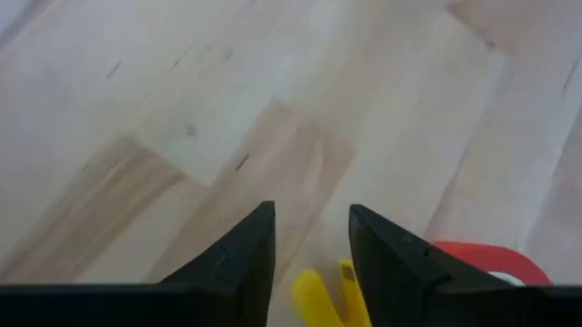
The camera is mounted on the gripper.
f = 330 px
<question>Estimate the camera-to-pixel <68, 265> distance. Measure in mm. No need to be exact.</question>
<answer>129</answer>
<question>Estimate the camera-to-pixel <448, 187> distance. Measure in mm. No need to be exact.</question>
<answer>181</answer>
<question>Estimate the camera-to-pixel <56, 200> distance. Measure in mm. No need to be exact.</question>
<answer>132</answer>
